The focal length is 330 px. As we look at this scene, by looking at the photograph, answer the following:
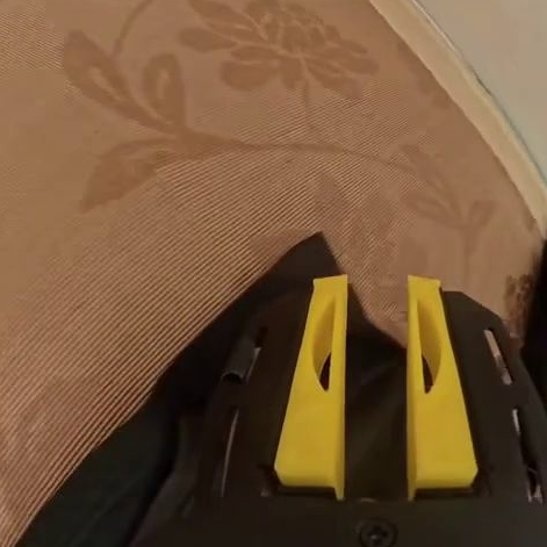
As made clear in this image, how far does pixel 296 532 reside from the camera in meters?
0.048

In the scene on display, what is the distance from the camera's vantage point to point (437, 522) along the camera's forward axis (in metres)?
0.041

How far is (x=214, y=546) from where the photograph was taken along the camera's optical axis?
4.8 cm

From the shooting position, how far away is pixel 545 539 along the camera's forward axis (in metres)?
0.030

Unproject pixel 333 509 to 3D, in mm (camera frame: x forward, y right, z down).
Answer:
(49, 8, 42)

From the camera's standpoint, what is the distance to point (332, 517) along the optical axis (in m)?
0.048

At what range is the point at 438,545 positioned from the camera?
0.038 metres

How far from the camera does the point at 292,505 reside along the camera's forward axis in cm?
5.2

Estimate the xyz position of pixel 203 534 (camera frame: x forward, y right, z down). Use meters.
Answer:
(0.051, -0.017, 0.047)

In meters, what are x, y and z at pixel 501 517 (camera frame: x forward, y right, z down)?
(0.037, 0.036, 0.044)

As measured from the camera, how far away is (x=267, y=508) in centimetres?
5.3

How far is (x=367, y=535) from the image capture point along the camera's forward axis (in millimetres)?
44

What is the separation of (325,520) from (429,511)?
0.019 meters
